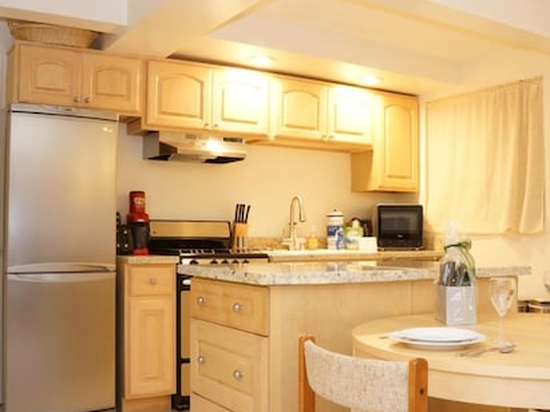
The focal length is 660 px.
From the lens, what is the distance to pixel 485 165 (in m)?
4.88

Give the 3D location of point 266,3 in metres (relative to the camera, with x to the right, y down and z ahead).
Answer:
(-0.04, -1.14, 3.73)

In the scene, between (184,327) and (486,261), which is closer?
(184,327)

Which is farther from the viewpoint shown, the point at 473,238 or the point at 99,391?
the point at 473,238

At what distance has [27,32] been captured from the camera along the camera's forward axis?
12.8ft

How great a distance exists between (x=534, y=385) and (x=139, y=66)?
337cm

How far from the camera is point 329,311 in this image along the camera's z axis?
2.33 metres

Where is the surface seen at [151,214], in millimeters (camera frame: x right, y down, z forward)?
(-849, 62, 4655)

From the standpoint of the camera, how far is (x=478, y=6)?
11.7 feet

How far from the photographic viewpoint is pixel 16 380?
142 inches

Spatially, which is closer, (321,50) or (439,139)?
(321,50)

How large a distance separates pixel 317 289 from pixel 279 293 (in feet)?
0.53

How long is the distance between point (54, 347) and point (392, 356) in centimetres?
257

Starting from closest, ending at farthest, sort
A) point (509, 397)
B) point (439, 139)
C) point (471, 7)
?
point (509, 397) → point (471, 7) → point (439, 139)

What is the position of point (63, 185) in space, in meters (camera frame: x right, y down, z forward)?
(-1.15, -0.11, 3.72)

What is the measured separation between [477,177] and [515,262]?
0.74m

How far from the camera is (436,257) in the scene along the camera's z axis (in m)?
5.18

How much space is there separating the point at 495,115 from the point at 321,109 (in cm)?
130

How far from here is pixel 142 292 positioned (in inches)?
156

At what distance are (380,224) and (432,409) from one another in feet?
9.48

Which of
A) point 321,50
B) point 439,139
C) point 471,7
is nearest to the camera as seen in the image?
point 471,7

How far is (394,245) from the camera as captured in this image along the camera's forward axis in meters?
5.31

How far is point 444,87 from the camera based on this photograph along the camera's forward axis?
17.1 ft
